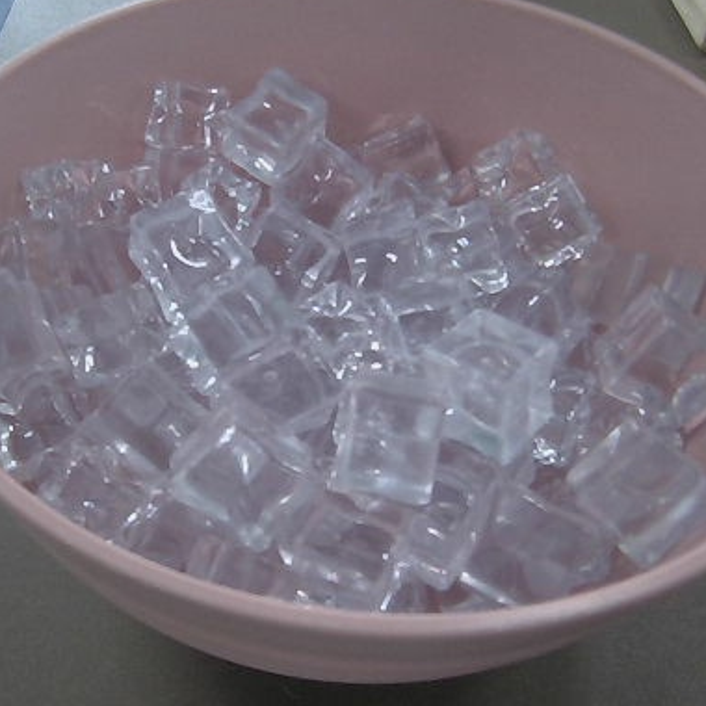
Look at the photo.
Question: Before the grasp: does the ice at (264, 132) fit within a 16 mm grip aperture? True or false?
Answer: false

